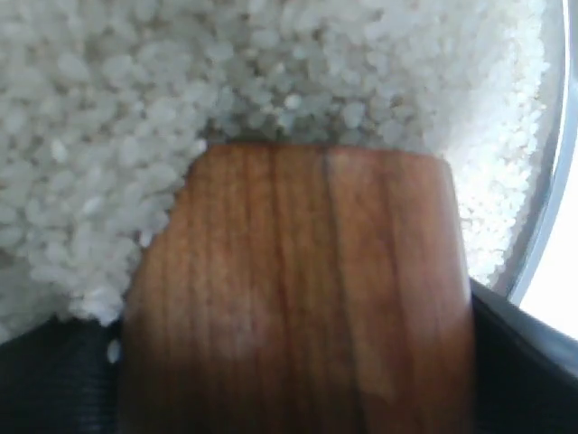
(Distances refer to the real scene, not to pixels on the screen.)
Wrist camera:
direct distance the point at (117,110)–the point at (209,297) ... 37 mm.
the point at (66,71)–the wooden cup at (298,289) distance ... 53 mm.
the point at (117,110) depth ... 79 mm.
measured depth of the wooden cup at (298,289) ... 75 mm.
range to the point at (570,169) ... 180 mm.
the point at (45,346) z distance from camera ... 78 mm.
